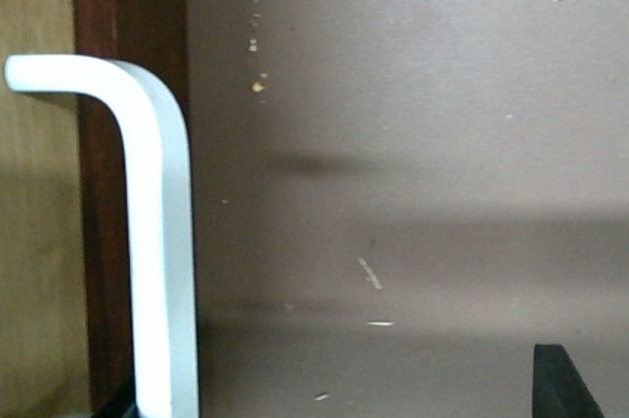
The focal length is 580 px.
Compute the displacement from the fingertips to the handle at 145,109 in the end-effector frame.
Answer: left by 39 mm; up by 72 mm; back by 46 mm
